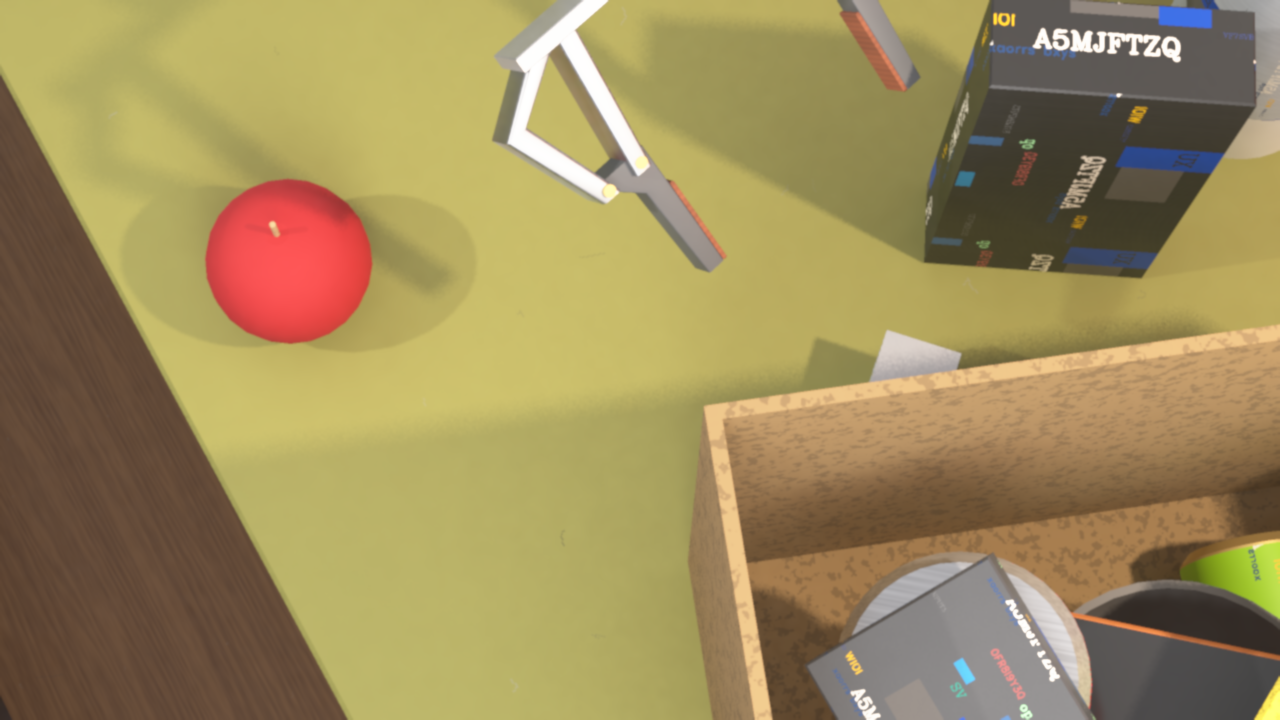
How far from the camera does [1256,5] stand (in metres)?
0.79

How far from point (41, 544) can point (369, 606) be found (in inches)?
33.15

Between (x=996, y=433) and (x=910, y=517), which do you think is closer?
(x=996, y=433)

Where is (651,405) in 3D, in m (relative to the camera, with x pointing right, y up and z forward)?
(0.005, -0.019, 0.864)

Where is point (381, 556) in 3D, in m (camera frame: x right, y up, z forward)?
(-0.104, -0.079, 0.845)

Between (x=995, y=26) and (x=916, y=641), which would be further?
(x=995, y=26)

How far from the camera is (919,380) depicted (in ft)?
2.09

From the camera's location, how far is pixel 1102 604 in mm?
748

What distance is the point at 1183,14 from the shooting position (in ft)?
2.38

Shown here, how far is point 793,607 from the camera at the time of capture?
83.5 cm

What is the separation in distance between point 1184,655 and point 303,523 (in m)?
0.35

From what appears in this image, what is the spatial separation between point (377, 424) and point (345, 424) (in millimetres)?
13

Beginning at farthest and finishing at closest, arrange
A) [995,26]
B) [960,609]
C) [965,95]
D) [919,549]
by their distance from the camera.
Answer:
[919,549] → [965,95] → [995,26] → [960,609]

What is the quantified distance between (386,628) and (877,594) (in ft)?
0.74

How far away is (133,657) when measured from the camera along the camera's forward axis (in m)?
1.58

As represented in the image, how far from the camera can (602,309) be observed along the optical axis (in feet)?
2.88

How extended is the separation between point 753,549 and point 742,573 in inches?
7.86

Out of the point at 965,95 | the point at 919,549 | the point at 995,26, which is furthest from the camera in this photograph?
the point at 919,549

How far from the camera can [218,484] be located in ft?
5.31

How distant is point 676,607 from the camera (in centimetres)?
83.8

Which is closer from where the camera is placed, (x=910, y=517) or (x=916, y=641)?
(x=916, y=641)

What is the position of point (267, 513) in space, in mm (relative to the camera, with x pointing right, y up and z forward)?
(-151, -62, 850)

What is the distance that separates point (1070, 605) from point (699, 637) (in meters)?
0.15
